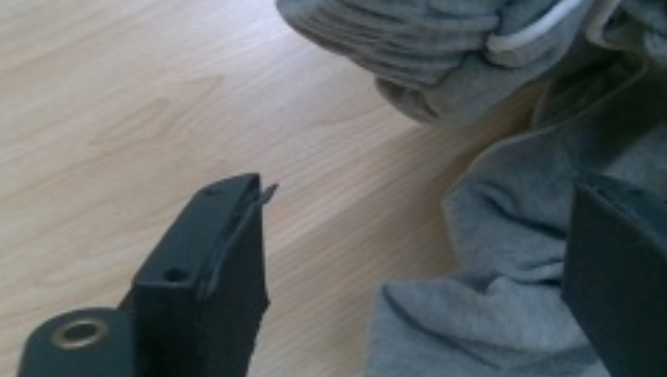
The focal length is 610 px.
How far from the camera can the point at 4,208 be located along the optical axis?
0.722ft

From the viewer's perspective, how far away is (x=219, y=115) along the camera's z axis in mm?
250

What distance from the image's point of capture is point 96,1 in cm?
30.1

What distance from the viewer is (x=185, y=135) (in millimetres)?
243

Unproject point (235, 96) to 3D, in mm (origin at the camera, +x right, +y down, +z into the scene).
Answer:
(-41, -39, 258)

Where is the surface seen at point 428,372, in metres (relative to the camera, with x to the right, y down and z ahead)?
(0.028, 0.054, 0.179)

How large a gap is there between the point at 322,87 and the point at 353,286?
0.098 m

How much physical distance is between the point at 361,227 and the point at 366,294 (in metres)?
0.027

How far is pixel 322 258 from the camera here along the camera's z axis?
8.15 inches

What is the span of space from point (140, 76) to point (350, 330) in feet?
0.488

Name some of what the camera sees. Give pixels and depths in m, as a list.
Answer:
- garment [540, 255]: 0.186 m

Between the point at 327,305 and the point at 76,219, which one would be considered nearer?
the point at 327,305

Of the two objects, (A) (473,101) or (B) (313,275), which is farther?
(B) (313,275)

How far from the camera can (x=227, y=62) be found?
0.272 m

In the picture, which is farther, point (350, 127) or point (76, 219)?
point (350, 127)

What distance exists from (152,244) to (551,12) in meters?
0.149

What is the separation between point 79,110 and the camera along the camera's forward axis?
252 mm

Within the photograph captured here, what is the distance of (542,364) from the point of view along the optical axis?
17.9 cm
